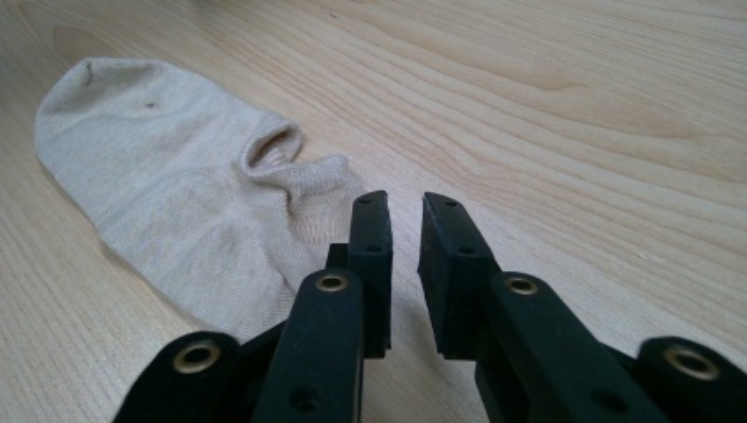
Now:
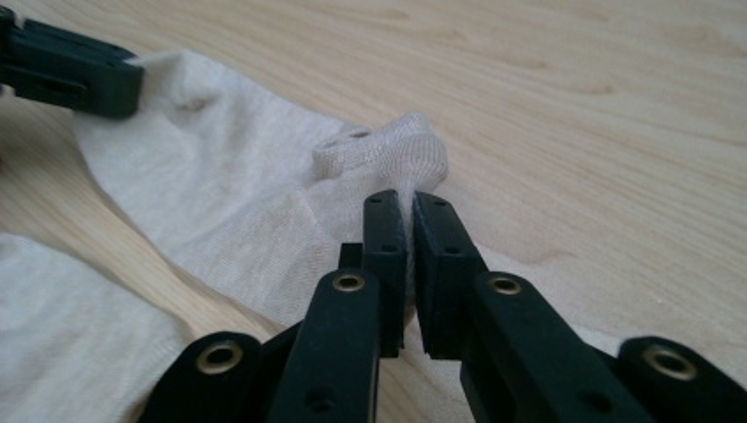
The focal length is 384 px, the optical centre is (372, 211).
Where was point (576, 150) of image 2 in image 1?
[592, 25]
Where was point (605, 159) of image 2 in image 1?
[616, 30]
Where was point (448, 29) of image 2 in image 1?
out of view
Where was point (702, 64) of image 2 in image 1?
out of view
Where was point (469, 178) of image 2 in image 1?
[502, 42]
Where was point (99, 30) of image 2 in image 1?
out of view
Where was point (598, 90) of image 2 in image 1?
out of view
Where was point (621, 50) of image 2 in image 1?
out of view
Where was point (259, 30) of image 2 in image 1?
out of view
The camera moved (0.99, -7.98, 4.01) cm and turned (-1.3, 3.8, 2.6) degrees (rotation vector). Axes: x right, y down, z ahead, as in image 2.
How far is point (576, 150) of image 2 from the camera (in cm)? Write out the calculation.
Match in image 1: (592, 25)
Lens distortion: small
Without the rotation = (592, 25) rotated by (1.3, -3.8, -2.6) degrees = (553, 12)
Shift in y = 12 - 150 = -138 px
Pixels from centre = 12 - 211 = -199 px
Depth = (focal length * move down - pixels from centre * move ahead) / shift = (384 * (-7.98) - (-199) * 4.01) / (-138) = (-3064.32 - (-797.99)) / (-138) = -2266.33 / (-138) = 16.4 cm
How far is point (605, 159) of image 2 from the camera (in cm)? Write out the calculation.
Match in image 1: (616, 30)
Lens distortion: small
Without the rotation = (616, 30) rotated by (1.3, -3.8, -2.6) degrees = (576, 16)
Shift in y = 16 - 159 = -143 px
Pixels from centre = 16 - 211 = -195 px
Depth = (focal length * move down - pixels from centre * move ahead) / shift = (384 * (-7.98) - (-195) * 4.01) / (-143) = (-3064.32 - (-781.95)) / (-143) = -2282.37 / (-143) = 16.0 cm
